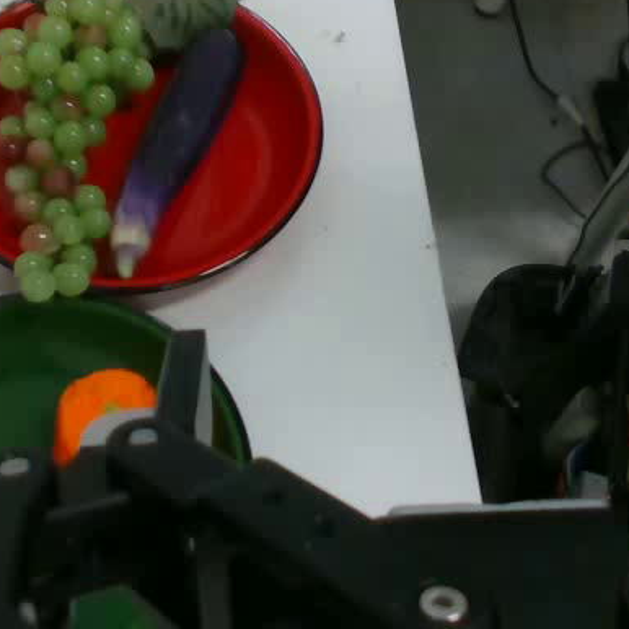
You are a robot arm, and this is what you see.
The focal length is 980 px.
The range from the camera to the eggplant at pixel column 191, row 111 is 0.600 m.
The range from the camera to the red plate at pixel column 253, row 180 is 0.619 m.
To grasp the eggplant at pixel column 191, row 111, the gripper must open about 0.033 m.
